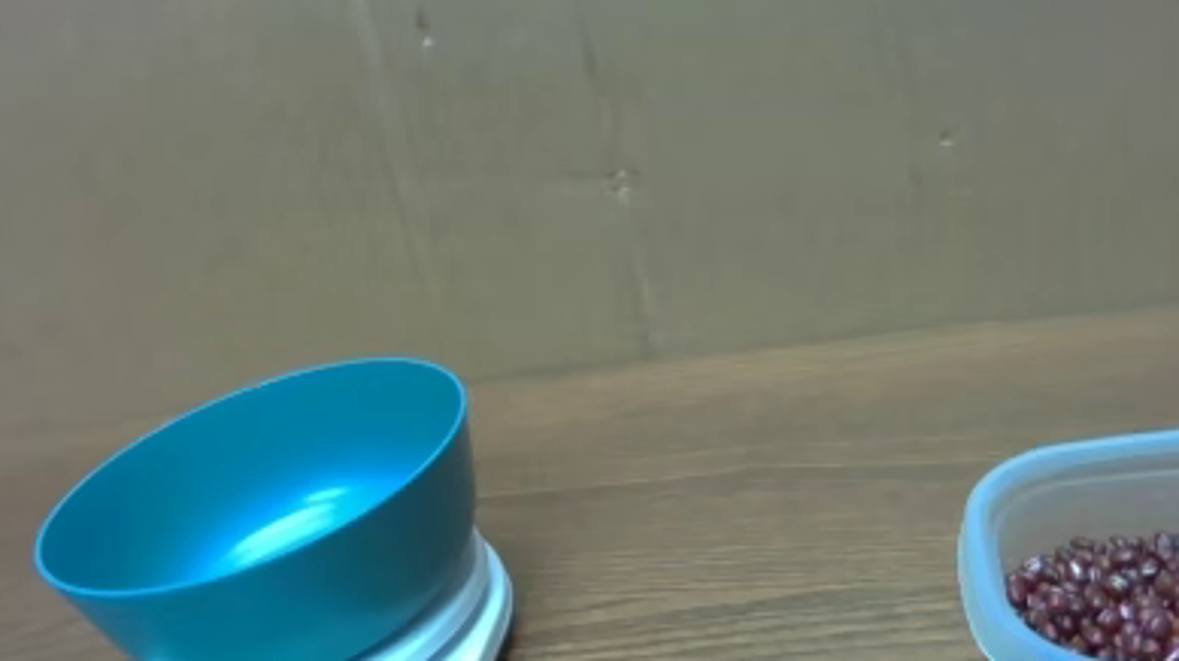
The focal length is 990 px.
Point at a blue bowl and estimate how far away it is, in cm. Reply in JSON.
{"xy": [274, 565], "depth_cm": 31.1}
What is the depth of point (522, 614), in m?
0.430
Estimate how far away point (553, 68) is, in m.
0.570
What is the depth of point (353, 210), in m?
0.635
